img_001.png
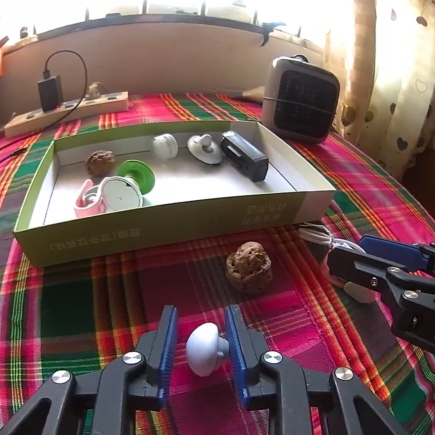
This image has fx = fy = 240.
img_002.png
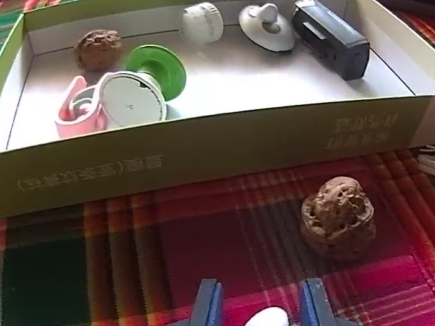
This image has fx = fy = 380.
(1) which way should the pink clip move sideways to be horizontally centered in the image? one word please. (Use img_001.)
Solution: right
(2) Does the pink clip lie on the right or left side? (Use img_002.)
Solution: left
